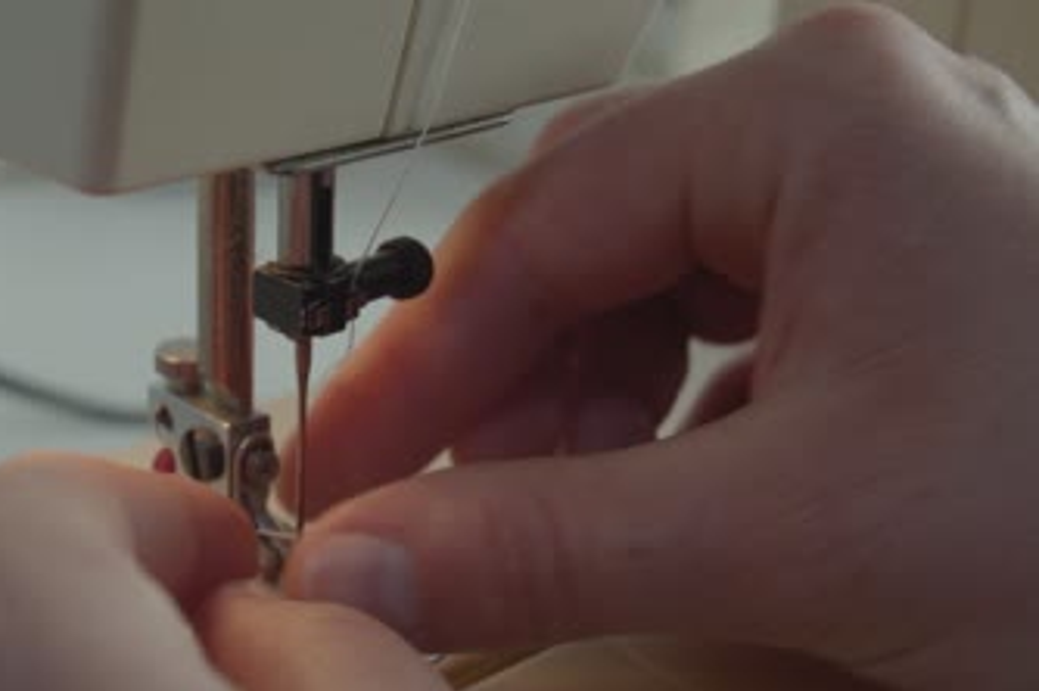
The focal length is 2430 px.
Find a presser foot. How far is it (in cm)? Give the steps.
Position in the image: (219, 446)
Opposite edges: (157, 353), (287, 555)
Size in the image = sqrt((287 - 157)**2 + (555 - 353)**2) = 240 px
Actual size ~ 3.0 cm
Depth = focal length * actual size / size in the image = 2430 * 3.0 / 240 = 30.4 cm
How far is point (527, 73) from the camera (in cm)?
28.3
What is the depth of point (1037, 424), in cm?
28.2
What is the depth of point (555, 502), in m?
0.286
